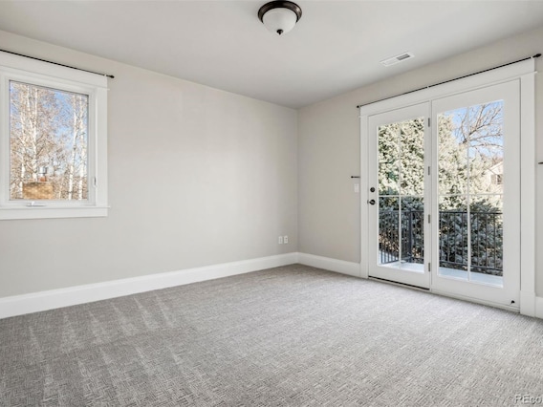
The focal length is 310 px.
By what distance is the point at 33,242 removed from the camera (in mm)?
2909

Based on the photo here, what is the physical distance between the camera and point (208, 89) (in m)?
4.11

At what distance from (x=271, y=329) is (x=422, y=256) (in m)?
2.07

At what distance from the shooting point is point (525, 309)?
2.77 meters

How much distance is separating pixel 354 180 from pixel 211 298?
246 cm

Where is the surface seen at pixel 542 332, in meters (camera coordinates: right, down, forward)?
(2.14, 1.02, 2.42)

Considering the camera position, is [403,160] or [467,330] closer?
[467,330]

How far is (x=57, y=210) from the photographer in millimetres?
3026

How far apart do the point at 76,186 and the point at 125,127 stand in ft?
2.71

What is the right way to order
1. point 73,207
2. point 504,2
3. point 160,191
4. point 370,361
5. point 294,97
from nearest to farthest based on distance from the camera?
point 370,361, point 504,2, point 73,207, point 160,191, point 294,97

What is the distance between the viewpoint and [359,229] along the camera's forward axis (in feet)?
13.7

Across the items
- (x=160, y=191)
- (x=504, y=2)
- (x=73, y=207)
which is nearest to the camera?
(x=504, y=2)

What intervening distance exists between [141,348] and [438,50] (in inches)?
149

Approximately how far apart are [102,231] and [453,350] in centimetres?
337

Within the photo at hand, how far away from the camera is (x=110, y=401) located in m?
1.60

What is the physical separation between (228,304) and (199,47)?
259 cm

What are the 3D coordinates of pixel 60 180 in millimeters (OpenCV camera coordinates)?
(-2160, -240, 3126)

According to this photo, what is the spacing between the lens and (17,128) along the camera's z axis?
2.90 m

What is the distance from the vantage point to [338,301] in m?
3.17

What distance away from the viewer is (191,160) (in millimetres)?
3967

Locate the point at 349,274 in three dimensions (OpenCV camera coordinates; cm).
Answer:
(109, 100, 428)

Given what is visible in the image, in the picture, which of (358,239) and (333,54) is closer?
(333,54)

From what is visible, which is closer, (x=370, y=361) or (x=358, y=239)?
(x=370, y=361)
